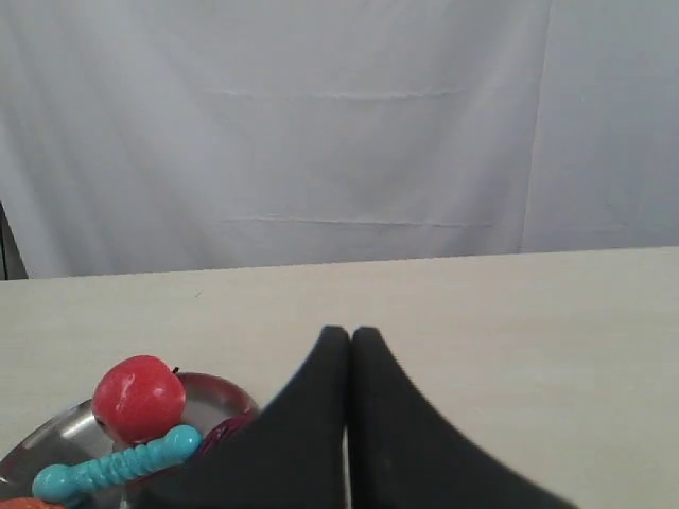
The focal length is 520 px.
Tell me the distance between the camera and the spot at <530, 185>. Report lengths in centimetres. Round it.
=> 102
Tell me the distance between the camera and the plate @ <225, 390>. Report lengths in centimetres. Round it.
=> 54
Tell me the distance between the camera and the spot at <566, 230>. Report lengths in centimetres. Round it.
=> 105
